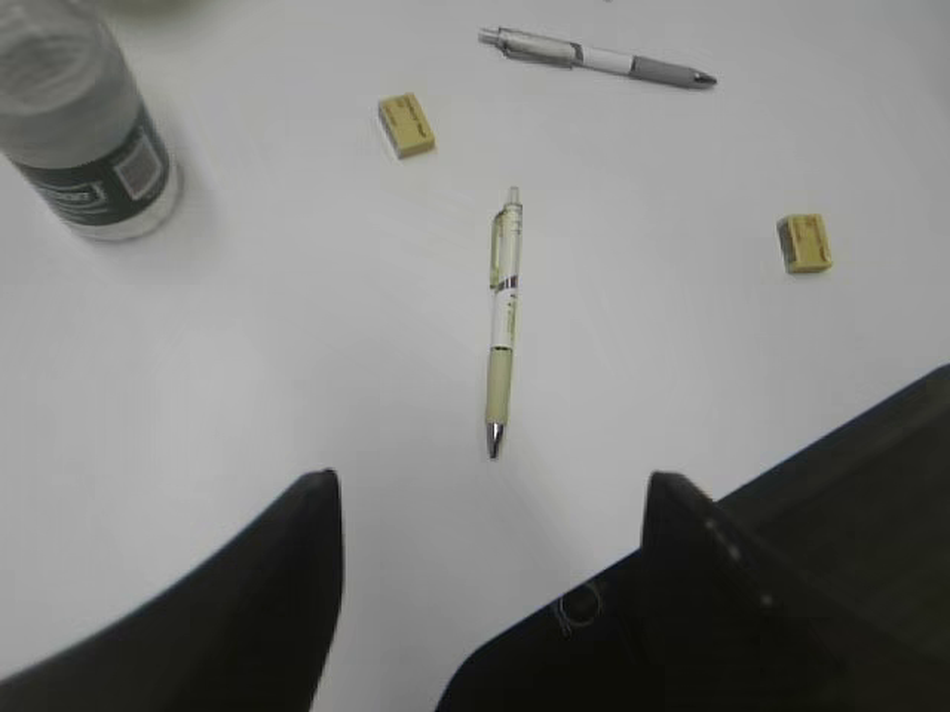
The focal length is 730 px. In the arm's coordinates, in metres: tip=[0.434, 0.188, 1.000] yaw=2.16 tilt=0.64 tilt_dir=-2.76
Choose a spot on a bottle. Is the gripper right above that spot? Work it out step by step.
Bottle: at (77, 129)
Spot straight below the gripper: (405, 529)
Gap right in the image: about -0.133 m
Gap up in the image: about 0.145 m
Image right, in the arm's axes = (cos(yaw), sin(yaw)) = (cos(2.16), sin(2.16)) = (-0.556, 0.831)
Image up, in the arm's axes = (-sin(yaw), cos(yaw)) = (-0.831, -0.556)
Move = gap right * image right + gap up * image up = -0.133 * (-0.556, 0.831) + 0.145 * (-0.831, -0.556) = (-0.047, -0.191) m
New position = tip + move = (0.434, 0.188) + (-0.047, -0.191) = (0.387, -0.003) m
Length of the move = sqrt((-0.047)^2 + (-0.191)^2) = 0.197 m
Lined up (within 0.02 m)? 0.197 >= 0.02, so no
